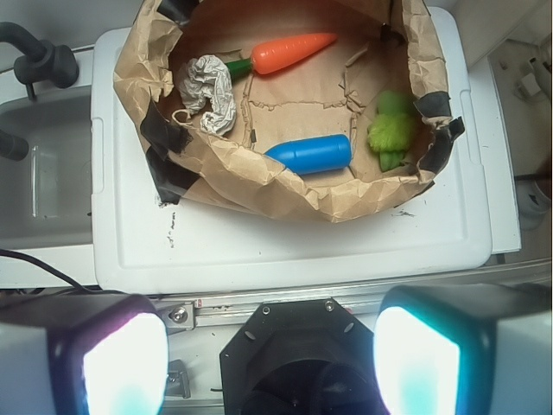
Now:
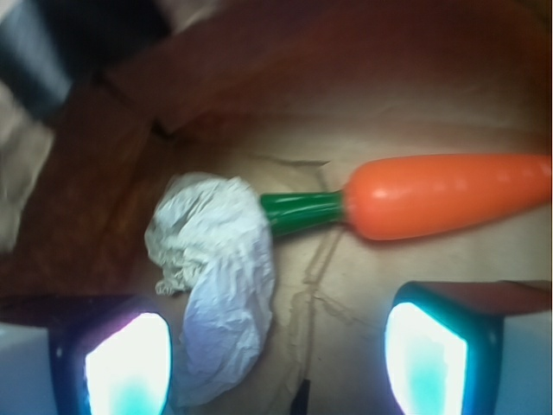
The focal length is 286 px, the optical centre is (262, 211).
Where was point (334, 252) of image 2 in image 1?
[252, 84]
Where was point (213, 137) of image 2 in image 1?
[189, 48]
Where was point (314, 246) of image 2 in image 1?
[244, 83]
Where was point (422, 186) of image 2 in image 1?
[276, 50]
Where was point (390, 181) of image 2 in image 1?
[265, 50]
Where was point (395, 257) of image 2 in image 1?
[273, 81]
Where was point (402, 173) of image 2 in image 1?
[268, 47]
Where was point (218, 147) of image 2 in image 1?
[192, 52]
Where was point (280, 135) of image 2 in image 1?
[219, 43]
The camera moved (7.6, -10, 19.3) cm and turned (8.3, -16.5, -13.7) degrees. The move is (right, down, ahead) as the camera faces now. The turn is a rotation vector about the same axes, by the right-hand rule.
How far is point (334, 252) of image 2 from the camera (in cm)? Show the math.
Match in image 1: (252, 84)
Lens distortion: small
Without the rotation = (252, 84) rotated by (-8.3, 16.5, 13.7) degrees = (359, 137)
Shift in y = 137 - 252 = -115 px
Pixels from centre = 137 - 211 = -74 px
Depth = (focal length × move down - pixels from centre × move ahead) / shift = (286 × (-10) - (-74) × 19.3) / (-115) = (-2860 - (-1428.2)) / (-115) = -1431.8 / (-115) = 12.5 cm
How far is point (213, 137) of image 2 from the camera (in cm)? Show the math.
Match in image 1: (189, 48)
Lens distortion: small
Without the rotation = (189, 48) rotated by (-8.3, 16.5, 13.7) degrees = (307, 98)
Shift in x = 307 - 213 = 94 px
Pixels from centre = 307 - 262 = 45 px
Depth = (focal length × move right - pixels from centre × move ahead) / shift = (286 × 7.6 - 45 × 19.3) / 94 = (2173.6 - 868.5) / 94 = 1305.1 / 94 = 13.9 cm
